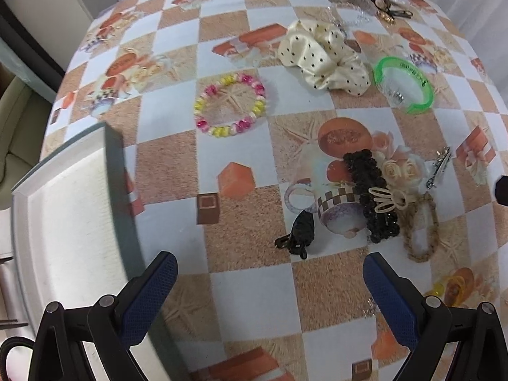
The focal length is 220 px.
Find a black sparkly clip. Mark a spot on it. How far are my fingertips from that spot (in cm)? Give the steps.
Where the fingertips would meet: at (269, 247), depth ≈ 13.1 cm
Black sparkly clip: at (302, 235), depth ≈ 16.2 cm
Ahead = object depth - fingertip depth = 16.2 - 13.1 = 3.1 cm
Right of the fingertips ≈ 2.5 cm
Down from the fingertips ≈ -0.1 cm
Distance = √(ahead² + right² + down²) = √(3.1² + 2.5² + (-0.1)²) = 4.0 cm
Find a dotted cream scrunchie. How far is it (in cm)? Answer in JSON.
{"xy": [312, 46], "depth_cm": 16.3}
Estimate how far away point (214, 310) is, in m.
0.16
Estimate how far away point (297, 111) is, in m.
0.20
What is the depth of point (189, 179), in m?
0.19
